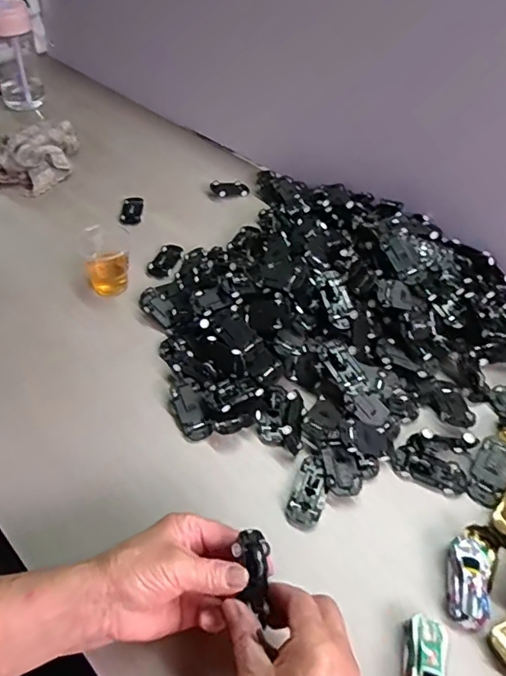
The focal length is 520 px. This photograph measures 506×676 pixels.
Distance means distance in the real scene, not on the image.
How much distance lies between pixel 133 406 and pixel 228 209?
363mm

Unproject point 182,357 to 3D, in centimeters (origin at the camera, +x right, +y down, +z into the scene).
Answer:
(-7.8, 1.9, 56.0)

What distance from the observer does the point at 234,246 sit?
0.68 meters

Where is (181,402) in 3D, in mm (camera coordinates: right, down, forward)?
(-74, 63, 532)

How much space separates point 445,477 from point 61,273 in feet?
1.63

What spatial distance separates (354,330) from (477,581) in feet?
0.79

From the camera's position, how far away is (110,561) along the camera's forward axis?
0.37m

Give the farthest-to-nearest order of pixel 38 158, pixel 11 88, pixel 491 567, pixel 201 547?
pixel 11 88 > pixel 38 158 > pixel 491 567 > pixel 201 547

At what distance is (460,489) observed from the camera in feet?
1.67

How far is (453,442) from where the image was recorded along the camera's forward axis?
51.5 cm

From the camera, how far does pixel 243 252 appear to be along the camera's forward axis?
0.68 m

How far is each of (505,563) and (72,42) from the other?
1.26 meters

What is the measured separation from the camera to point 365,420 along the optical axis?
0.53 metres

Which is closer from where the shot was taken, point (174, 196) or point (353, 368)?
point (353, 368)

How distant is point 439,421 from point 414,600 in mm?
175

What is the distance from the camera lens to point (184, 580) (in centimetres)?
37.5

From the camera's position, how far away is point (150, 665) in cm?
40.5

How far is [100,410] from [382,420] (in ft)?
0.94

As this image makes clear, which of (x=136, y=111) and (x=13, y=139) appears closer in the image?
(x=13, y=139)

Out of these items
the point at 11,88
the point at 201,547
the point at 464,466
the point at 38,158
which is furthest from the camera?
the point at 11,88

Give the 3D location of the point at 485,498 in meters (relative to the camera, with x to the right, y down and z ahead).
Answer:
(0.207, 0.141, 0.503)

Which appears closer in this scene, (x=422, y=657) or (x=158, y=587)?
(x=158, y=587)

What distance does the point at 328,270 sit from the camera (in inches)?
22.89
